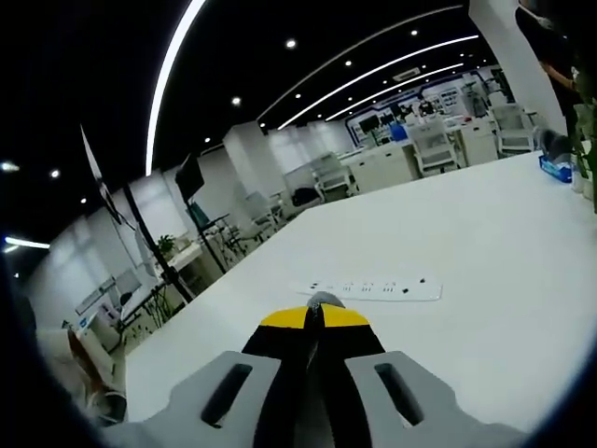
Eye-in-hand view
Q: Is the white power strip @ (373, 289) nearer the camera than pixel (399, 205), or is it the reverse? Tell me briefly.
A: Closer: the white power strip @ (373, 289)
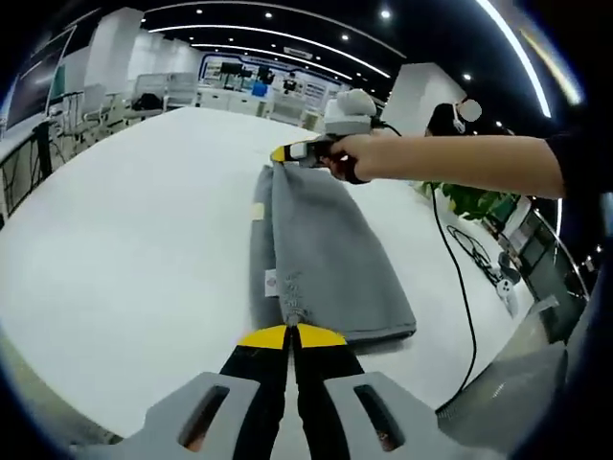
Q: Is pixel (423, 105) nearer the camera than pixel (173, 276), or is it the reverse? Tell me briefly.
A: Closer: pixel (173, 276)
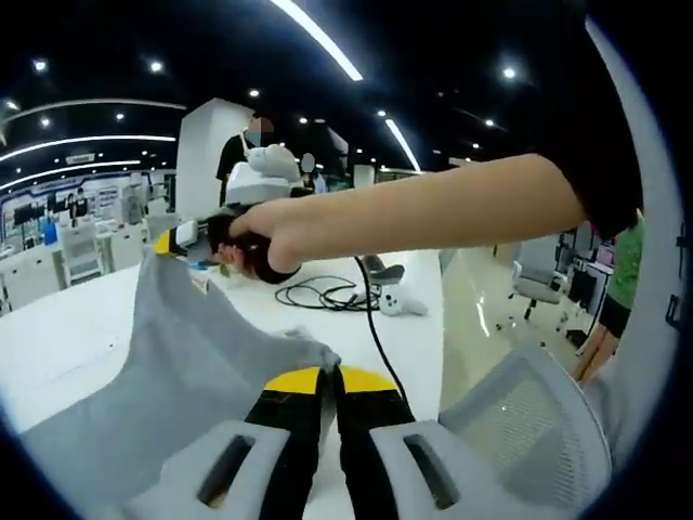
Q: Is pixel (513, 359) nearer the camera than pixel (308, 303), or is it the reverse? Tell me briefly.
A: Closer: pixel (513, 359)
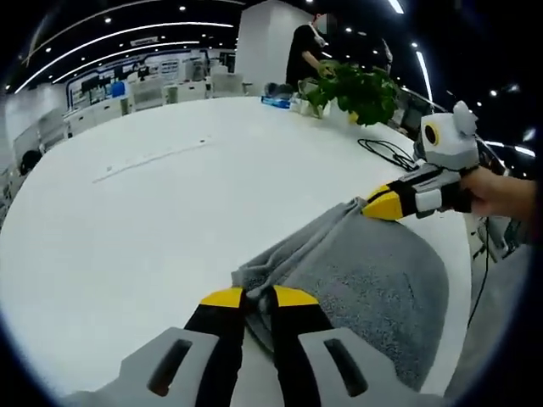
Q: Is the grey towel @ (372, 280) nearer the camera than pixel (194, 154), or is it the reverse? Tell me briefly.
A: Closer: the grey towel @ (372, 280)
